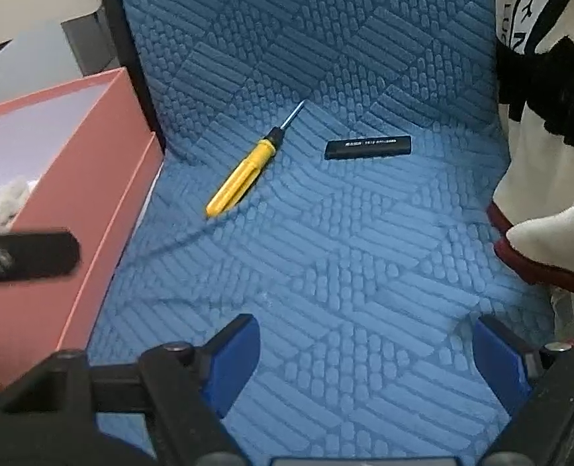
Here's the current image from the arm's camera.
Operator: Is the distance from the camera to the point at [537, 394] smaller than the distance from the camera to the point at [434, 171]? Reply YES or NO.
Robot: YES
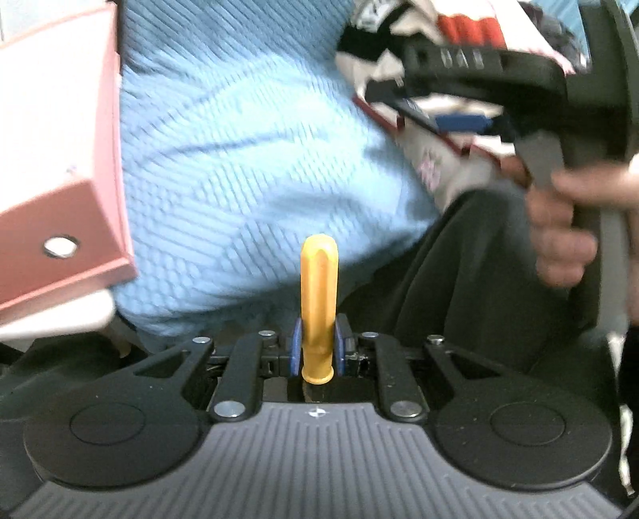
Operator: Is the distance from the camera to the point at [211, 57] smaller than the distance from the camera to the point at [98, 323]? Reply YES or NO.
Robot: NO
